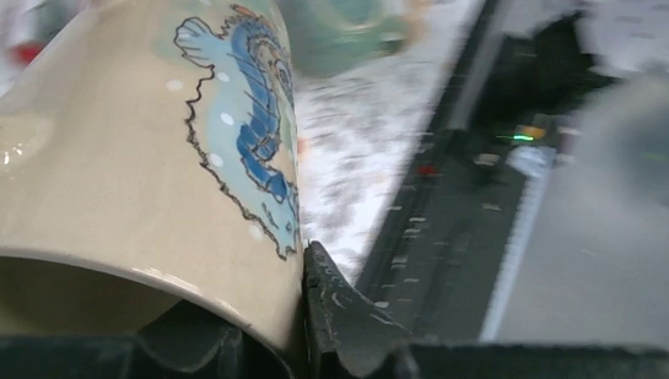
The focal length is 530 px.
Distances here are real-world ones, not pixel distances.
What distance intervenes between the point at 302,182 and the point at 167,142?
16.73 inches

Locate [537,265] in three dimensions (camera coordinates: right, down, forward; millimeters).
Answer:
(227, 86, 618)

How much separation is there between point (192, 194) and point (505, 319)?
0.549 metres

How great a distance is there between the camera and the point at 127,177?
8.6 cm

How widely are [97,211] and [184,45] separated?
5.2 cm

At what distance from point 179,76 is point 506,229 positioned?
0.552m

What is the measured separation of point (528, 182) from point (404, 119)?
0.564ft

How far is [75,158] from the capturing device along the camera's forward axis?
0.086m

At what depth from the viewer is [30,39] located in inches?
15.74

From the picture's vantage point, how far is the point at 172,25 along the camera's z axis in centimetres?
12.2

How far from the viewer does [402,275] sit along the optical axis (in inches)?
21.26

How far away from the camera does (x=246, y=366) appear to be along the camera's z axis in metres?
0.093

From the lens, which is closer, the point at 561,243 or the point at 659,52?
the point at 659,52

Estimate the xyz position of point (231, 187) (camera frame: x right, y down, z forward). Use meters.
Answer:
(-0.019, 0.000, 0.098)

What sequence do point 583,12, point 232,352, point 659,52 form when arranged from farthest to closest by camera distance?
point 583,12
point 659,52
point 232,352

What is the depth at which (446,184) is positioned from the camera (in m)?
0.590

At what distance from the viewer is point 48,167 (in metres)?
0.083

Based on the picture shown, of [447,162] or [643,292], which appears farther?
[643,292]

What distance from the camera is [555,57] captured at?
521 millimetres

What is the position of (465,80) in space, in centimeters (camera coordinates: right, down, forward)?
(15.4, -13.0, 63.9)

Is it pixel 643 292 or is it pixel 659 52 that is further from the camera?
pixel 643 292

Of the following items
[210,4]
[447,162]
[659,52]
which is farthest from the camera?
[447,162]

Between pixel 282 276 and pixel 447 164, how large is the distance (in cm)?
51.6
